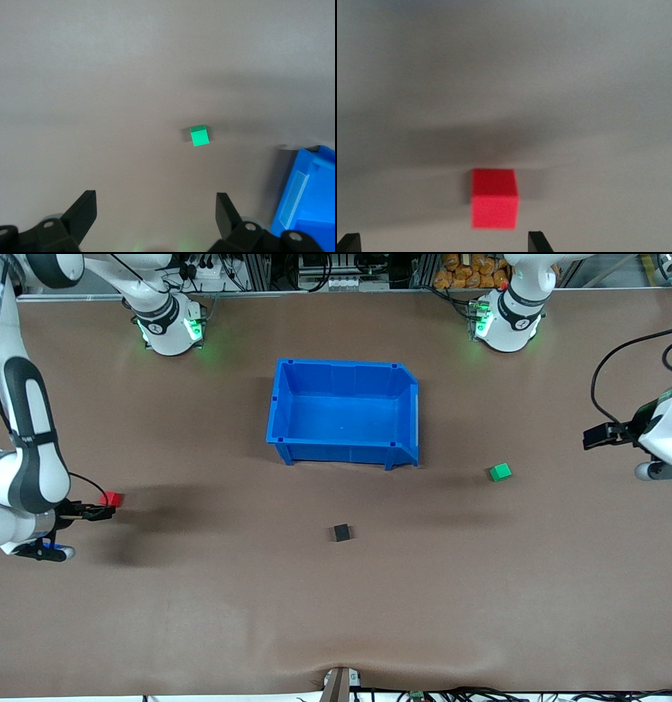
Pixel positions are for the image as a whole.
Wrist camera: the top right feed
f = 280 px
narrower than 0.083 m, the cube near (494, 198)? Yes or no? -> yes
